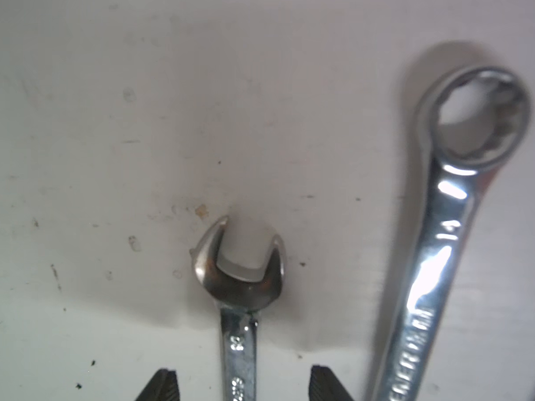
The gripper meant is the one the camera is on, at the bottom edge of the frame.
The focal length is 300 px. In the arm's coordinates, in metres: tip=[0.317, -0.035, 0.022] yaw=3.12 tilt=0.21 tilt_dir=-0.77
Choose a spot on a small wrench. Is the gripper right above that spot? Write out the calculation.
Small wrench: pixel (240, 294)
Going straight down, the gripper lands at: (252, 350)
Gap right in the image ≈ -0.004 m
Gap up in the image ≈ 0.026 m
Image right, in the arm's axes = (cos(yaw), sin(yaw)) = (cos(3.12), sin(3.12)) = (-1.000, 0.022)
Image up, in the arm's axes = (-sin(yaw), cos(yaw)) = (-0.022, -1.000)
Move = gap right × image right + gap up × image up = -0.004 × (-1.000, 0.022) + 0.026 × (-0.022, -1.000) = (0.003, -0.026) m
Target = tip + move = (0.317, -0.035) + (0.003, -0.026) = (0.320, -0.061) m
Distance to move = √(0.003² + (-0.026)²) = 0.026 m
Lined up (within 0.02 m)? 0.026 ≥ 0.02, so no
